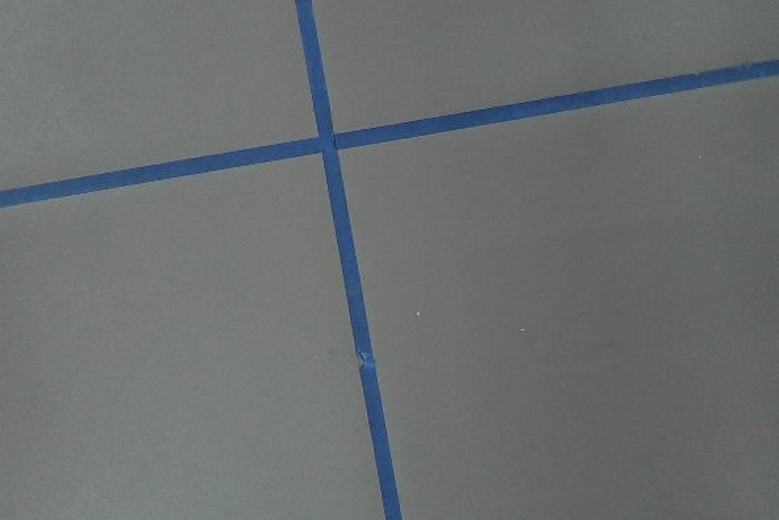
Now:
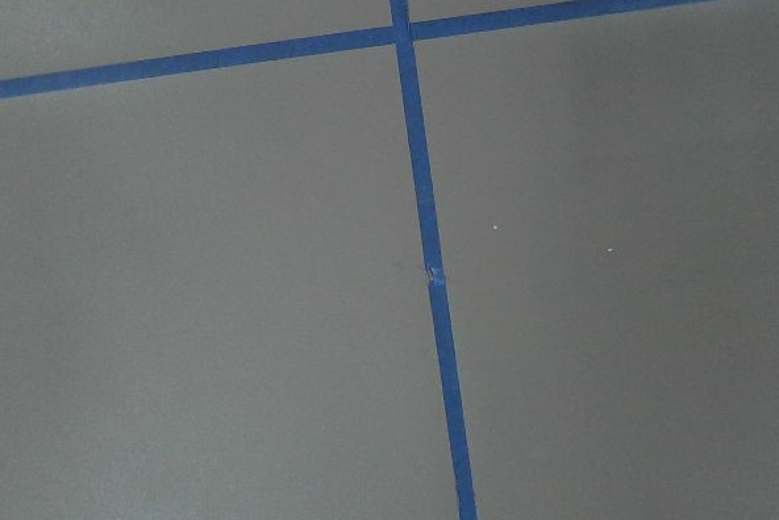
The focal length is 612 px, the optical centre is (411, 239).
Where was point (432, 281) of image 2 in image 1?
[363, 365]
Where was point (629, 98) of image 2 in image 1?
[533, 193]
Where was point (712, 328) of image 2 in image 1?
[619, 397]
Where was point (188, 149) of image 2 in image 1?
[136, 253]
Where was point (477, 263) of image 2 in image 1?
[403, 347]
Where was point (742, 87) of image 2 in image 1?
[633, 180]
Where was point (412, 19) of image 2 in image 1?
[336, 130]
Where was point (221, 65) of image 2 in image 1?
[164, 177]
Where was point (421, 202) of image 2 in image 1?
[350, 293]
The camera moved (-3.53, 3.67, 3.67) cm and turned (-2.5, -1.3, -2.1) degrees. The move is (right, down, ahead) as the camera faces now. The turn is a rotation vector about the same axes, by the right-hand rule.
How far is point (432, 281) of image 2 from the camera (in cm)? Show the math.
Same point in image 1: (363, 365)
Lens distortion: small
With the camera's turn undone = (363, 365) rotated by (2.5, 1.3, 2.1) degrees = (373, 336)
Parallax in x = 373 − 432 = -59 px
Pixels from centre = 373 − 411 = -38 px
Depth = (focal length × move right − pixels from centre × move ahead) ÷ parallax = (612 × (-3.53) − (-38) × 3.67) ÷ (-59) = (-2160.36 − (-139.46)) ÷ (-59) = -2020.9 ÷ (-59) = 34.3 cm
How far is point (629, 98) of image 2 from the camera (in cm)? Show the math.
Same point in image 1: (533, 193)
Lens distortion: small
With the camera's turn undone = (533, 193) rotated by (2.5, 1.3, 2.1) degrees = (550, 171)
Parallax in x = 550 − 629 = -79 px
Pixels from centre = 550 − 411 = 139 px
Depth = (focal length × move right − pixels from centre × move ahead) ÷ parallax = (612 × (-3.53) − 139 × 3.67) ÷ (-79) = (-2160.36 − 510.13) ÷ (-79) = -2670.49 ÷ (-79) = 33.8 cm
